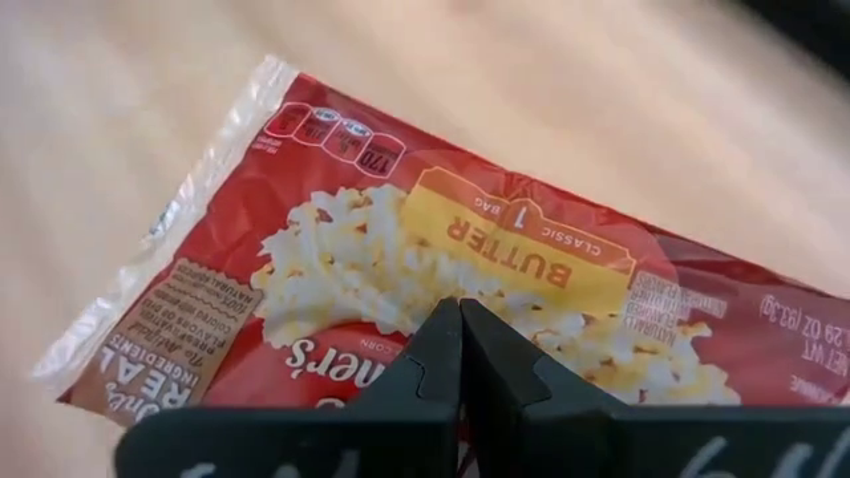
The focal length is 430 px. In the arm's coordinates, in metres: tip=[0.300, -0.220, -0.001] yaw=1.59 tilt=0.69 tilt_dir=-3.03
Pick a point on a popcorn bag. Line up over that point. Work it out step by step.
Popcorn bag: pixel (464, 278)
Going straight down, the gripper lands at: (462, 315)
Offset right in the image: about 0.001 m
Offset up in the image: about 0.008 m
Image right, in the arm's axes = (cos(yaw), sin(yaw)) = (cos(1.59), sin(1.59)) = (-0.019, 1.000)
Image up, in the arm's axes = (-sin(yaw), cos(yaw)) = (-1.000, -0.019)
Move = offset right * image right + offset up * image up = 0.001 * (-0.019, 1.000) + 0.008 * (-1.000, -0.019) = (-0.008, 0.001) m
New position = tip + move = (0.300, -0.220) + (-0.008, 0.001) = (0.292, -0.219) m
Distance to move = sqrt((-0.008)^2 + 0.001^2) = 0.008 m
Already lined up (within 0.02 m)? 0.008 < 0.02, so yes
